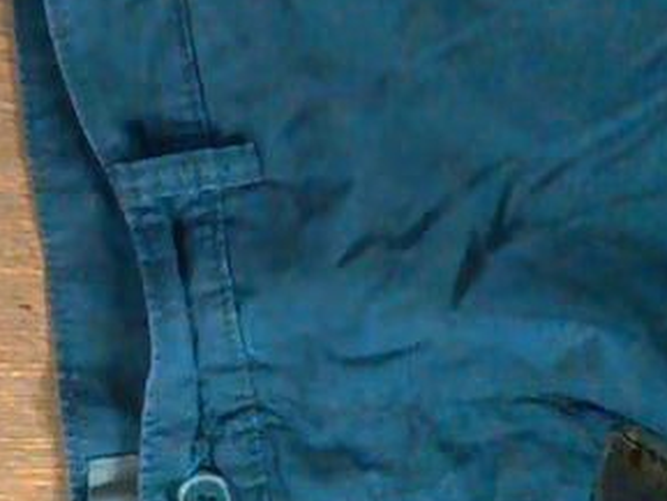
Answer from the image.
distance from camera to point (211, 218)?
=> about 22.1cm
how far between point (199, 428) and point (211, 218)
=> about 6.1cm
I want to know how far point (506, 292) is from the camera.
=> about 24.9cm
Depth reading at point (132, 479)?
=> about 21.8cm
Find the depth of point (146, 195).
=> about 21.5cm
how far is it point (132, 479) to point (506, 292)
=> about 12.9cm
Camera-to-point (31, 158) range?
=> about 21.5cm
